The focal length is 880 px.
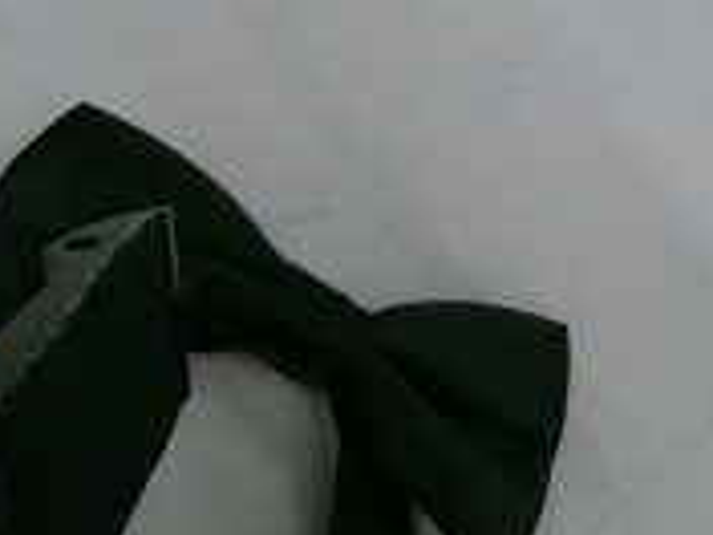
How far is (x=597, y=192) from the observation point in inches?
6.70

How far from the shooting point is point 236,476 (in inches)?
5.78

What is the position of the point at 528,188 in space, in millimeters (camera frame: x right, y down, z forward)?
(34, -15, 168)

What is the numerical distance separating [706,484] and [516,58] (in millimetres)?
89

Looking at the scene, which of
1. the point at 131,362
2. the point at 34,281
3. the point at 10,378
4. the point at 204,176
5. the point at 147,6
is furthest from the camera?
the point at 147,6

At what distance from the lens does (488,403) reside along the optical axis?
14.3 centimetres

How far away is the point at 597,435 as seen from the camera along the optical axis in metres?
0.157

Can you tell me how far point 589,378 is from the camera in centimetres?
15.9

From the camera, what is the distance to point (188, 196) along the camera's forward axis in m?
0.140

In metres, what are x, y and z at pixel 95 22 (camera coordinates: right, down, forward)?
(-0.048, -0.046, 0.166)

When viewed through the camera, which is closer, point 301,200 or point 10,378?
point 10,378

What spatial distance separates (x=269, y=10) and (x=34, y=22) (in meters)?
0.043

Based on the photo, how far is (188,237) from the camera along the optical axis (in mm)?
139

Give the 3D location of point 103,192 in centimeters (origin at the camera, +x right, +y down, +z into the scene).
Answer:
(-3.7, -1.1, 13.2)

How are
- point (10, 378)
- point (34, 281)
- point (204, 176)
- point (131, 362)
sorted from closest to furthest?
point (10, 378) < point (131, 362) < point (34, 281) < point (204, 176)

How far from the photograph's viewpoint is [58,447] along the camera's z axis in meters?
0.075

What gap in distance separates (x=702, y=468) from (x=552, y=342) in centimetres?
3.7

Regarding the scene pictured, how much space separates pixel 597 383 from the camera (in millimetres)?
159

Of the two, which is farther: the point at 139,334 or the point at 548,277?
the point at 548,277

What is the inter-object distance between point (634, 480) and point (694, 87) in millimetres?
83

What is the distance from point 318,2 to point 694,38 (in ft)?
0.268

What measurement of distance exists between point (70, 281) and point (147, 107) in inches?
3.39

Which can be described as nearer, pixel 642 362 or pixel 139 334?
pixel 139 334
